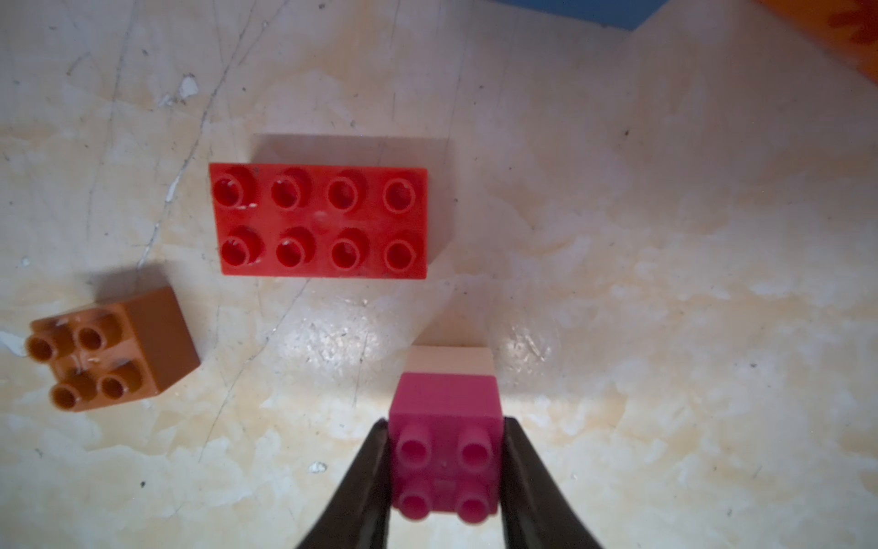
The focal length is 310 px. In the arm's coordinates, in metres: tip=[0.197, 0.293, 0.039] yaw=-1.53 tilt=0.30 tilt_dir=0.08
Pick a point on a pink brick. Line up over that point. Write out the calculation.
Pink brick: at (446, 414)
Spot straight below the gripper: (444, 445)
Gap right in the image ≈ 0.001 m
Gap up in the image ≈ 0.015 m
Image right, in the arm's axes = (cos(yaw), sin(yaw)) = (cos(-1.53), sin(-1.53)) = (0.041, -0.999)
Image up, in the arm's axes = (-sin(yaw), cos(yaw)) = (0.999, 0.041)
Move = gap right × image right + gap up × image up = 0.001 × (0.041, -0.999) + 0.015 × (0.999, 0.041) = (0.015, 0.000) m
Goal = tip + move = (0.197, 0.293) + (0.015, 0.000) = (0.212, 0.293) m
Length of the move = √(0.015² + 0.000²) = 0.015 m
Lined up before the move (within 0.02 m)? 0.015 < 0.02, so yes
